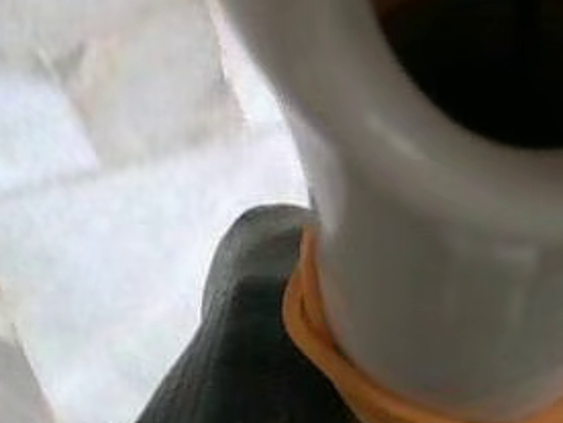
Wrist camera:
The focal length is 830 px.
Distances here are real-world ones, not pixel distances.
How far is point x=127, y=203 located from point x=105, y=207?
1.9 centimetres.
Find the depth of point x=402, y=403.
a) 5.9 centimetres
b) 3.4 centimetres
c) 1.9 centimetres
a) 5.9 centimetres
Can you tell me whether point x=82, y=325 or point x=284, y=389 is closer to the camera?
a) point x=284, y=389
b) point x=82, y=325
a) point x=284, y=389
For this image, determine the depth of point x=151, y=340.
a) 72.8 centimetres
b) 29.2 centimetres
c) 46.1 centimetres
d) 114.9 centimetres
a) 72.8 centimetres
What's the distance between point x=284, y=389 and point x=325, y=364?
0.4 centimetres.
